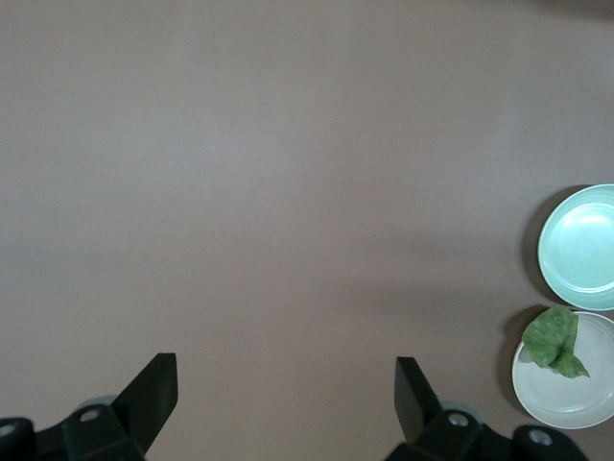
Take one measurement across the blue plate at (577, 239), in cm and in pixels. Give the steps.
Physical span: about 17.7 cm
Opposite edges: (576, 193), (576, 305)
Span in the image = 305 - 193 = 112 px
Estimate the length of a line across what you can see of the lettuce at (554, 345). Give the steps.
Physical span: about 7.3 cm
Opposite edges: (526, 351), (575, 341)
Span in the image = sqrt((575 - 526)^2 + (351 - 341)^2) = 50 px
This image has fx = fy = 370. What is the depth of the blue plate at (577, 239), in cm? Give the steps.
Distance from the camera = focal length * physical span / span in the image = 370 * 17.7 / 112 = 58.5 cm
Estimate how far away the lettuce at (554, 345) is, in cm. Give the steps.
Distance from the camera = focal length * physical span / span in the image = 370 * 7.3 / 50 = 54.0 cm
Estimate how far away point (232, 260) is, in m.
0.614
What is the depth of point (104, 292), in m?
0.625
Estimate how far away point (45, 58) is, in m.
0.586
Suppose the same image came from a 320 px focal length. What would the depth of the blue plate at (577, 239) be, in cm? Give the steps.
Distance from the camera = focal length * physical span / span in the image = 320 * 17.7 / 112 = 50.6 cm
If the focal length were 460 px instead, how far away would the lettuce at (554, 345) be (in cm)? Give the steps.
Distance from the camera = focal length * physical span / span in the image = 460 * 7.3 / 50 = 67.2 cm
